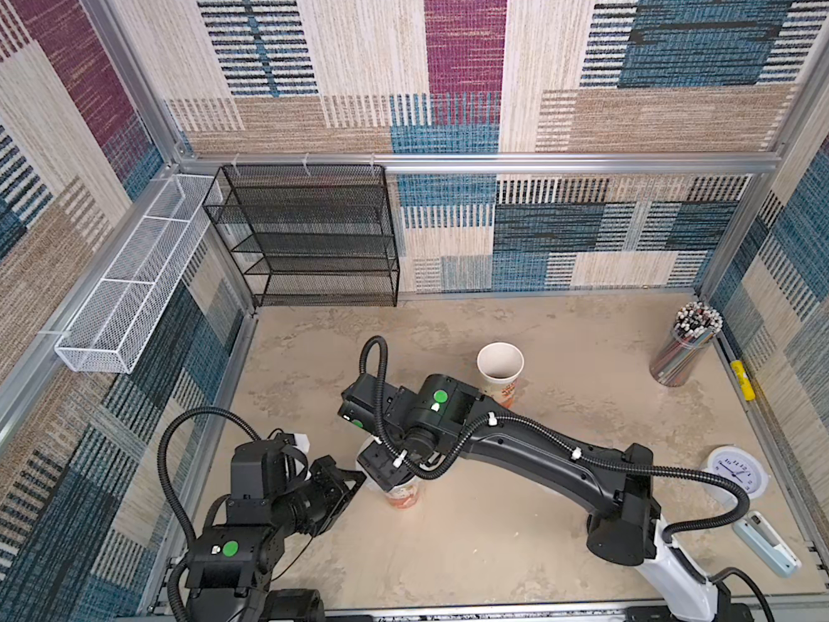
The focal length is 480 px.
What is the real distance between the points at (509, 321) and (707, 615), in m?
0.723
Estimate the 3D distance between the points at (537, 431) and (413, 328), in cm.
70.7
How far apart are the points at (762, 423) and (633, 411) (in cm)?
30.1
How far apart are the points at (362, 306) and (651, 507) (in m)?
0.858
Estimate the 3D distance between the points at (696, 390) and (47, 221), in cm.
119.3
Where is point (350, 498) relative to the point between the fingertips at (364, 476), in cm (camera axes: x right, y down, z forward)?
-0.4, 0.7, -7.9
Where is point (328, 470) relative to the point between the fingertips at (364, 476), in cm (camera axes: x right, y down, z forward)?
-3.1, -3.5, -9.5
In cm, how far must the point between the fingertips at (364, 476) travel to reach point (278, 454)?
19.8
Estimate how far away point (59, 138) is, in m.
0.683
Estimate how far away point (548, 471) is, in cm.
49.9
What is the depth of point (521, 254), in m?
1.191
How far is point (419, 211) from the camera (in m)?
1.086
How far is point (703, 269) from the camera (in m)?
1.223
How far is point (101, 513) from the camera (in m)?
0.755
